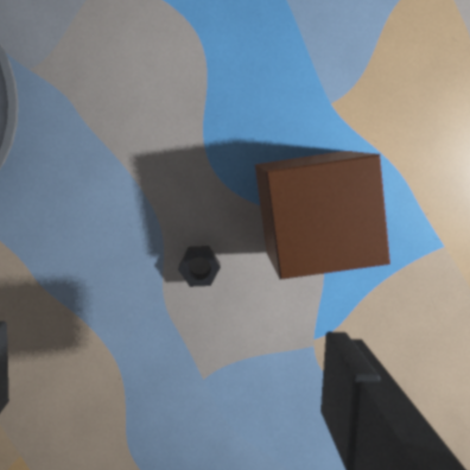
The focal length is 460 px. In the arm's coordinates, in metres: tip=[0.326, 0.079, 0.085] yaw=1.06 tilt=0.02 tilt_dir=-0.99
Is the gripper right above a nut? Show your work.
Nut: at (199, 278)
Going straight down, the gripper lands at: (179, 290)
Gap right in the picture ~ 0.009 m
Gap up in the picture ~ 0.008 m
Picture right, in the arm's axes = (cos(yaw), sin(yaw)) = (cos(1.06), sin(1.06)) = (0.489, 0.872)
Picture up, in the arm's axes = (-sin(yaw), cos(yaw)) = (-0.872, 0.489)
Move = gap right * picture right + gap up * picture up = 0.009 * (0.489, 0.872) + 0.008 * (-0.872, 0.489) = (-0.003, 0.012) m
Target = tip + move = (0.326, 0.079) + (-0.003, 0.012) = (0.323, 0.091) m
Distance to move = sqrt((-0.003)**2 + 0.012**2) = 0.012 m
Lined up (within 0.02 m)? 0.012 < 0.02, so yes
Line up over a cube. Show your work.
Cube: at (323, 213)
Going straight down, the gripper lands at: (179, 290)
Gap right in the picture ~ 0.052 m
Gap up in the picture ~ 0.044 m
Picture right, in the arm's axes = (cos(yaw), sin(yaw)) = (cos(1.06), sin(1.06)) = (0.489, 0.872)
Picture up, in the arm's axes = (-sin(yaw), cos(yaw)) = (-0.872, 0.489)
Move = gap right * picture right + gap up * picture up = 0.052 * (0.489, 0.872) + 0.044 * (-0.872, 0.489) = (-0.013, 0.067) m
Target = tip + move = (0.326, 0.079) + (-0.013, 0.067) = (0.313, 0.146) m
Distance to move = sqrt((-0.013)**2 + 0.067**2) = 0.068 m
Lined up already (within 0.02 m)? 0.068 >= 0.02, so no
